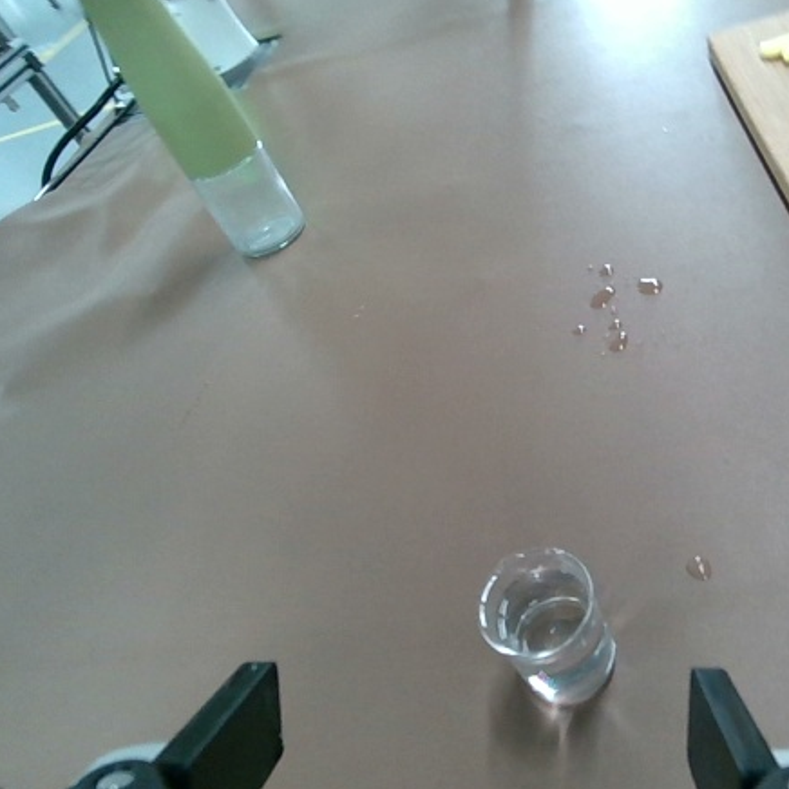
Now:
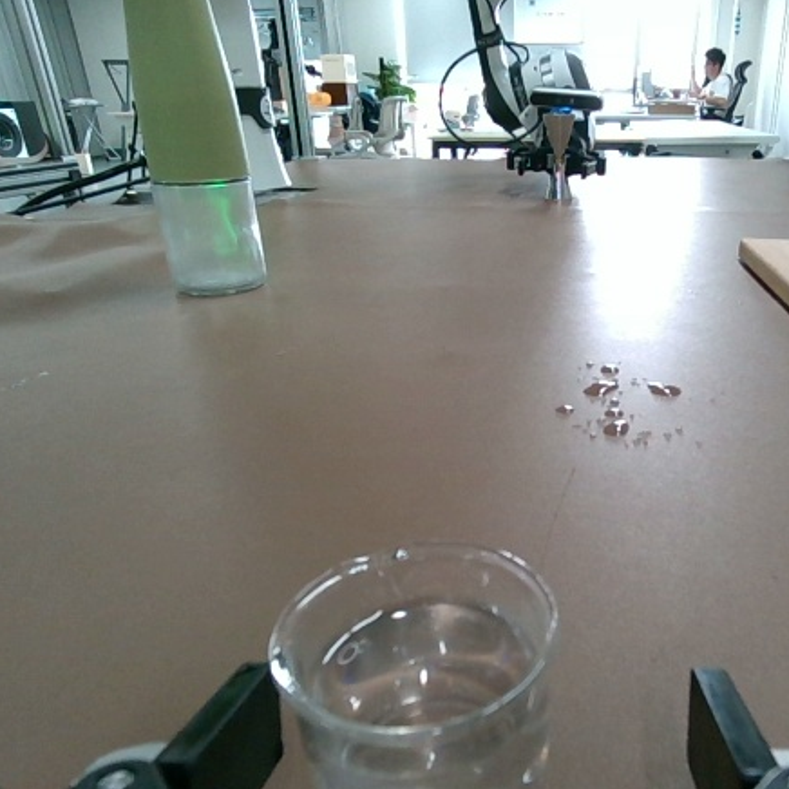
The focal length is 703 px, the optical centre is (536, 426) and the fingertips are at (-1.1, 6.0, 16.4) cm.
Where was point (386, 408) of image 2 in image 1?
[454, 360]
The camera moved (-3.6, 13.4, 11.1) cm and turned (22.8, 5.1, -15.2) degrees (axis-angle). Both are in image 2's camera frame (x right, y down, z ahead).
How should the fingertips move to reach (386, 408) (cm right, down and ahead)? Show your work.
Match in image 1: (454, 360)
Lens distortion: small
With the camera's turn undone = (454, 360) rotated by (-22.8, -5.1, 15.2) degrees = (368, 615)
Disparity in y = 615 - 408 = 207 px
Pixels from centre = 615 - 426 = 189 px
Depth = (focal length * move down - pixels from centre * move ahead) / disparity = (703 * 13.4 - 189 * 11.1) / 207 = (9420.2 - 2097.9) / 207 = 7322.3 / 207 = 35.4 cm
Right of the camera = (x - centre x) * depth / focal length = (386 - 536) * 35.4 / 703 = -7.6 cm
Down from the camera = (y - centre y) * depth / focal length = (408 - 426) * 35.4 / 703 = -0.9 cm
Offset = (right, down, depth) - fingertips = (-7.6, -0.9, 35.4) - (-1.1, 6.0, 16.4) = (-6.5, -6.9, 19.0) cm
Would closing now pinch that exact spot? no
